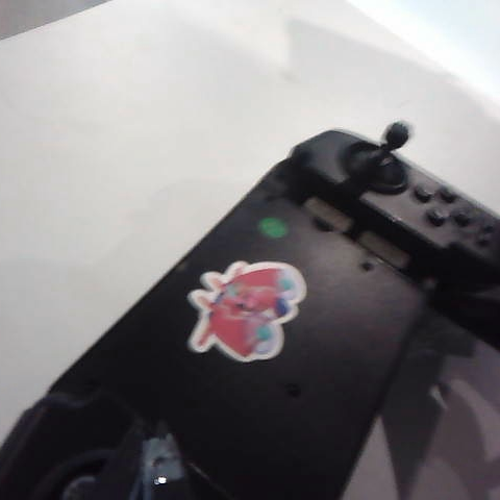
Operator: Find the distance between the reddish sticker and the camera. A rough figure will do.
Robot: 16 cm
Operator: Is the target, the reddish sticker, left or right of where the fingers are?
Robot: right
